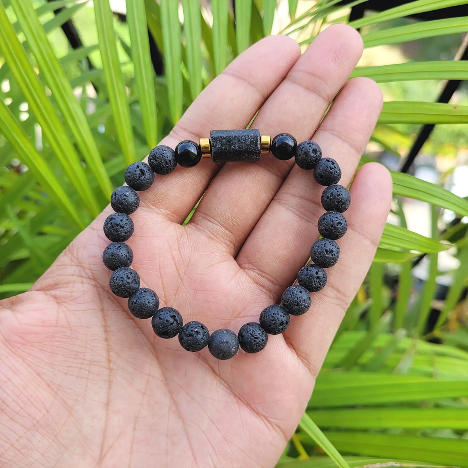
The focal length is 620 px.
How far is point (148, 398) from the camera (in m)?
0.160
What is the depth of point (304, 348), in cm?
16.5
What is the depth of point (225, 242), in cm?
17.8
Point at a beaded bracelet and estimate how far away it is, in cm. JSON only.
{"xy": [224, 153], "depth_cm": 17.6}
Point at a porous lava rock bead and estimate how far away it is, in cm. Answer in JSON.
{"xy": [143, 303], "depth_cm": 16.4}
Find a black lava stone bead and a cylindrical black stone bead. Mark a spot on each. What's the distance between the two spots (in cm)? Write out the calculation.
Black lava stone bead: at (166, 322), depth ≈ 16.4 cm
Cylindrical black stone bead: at (235, 145), depth ≈ 17.4 cm
Offset in the image plane ≈ 5.2 cm
Depth offset = 17.4 - 16.4 = 1.0 cm
Total distance = √(offset in the image plane² + depth offset²) = √(5.2² + 1.0²) = 5.3 cm
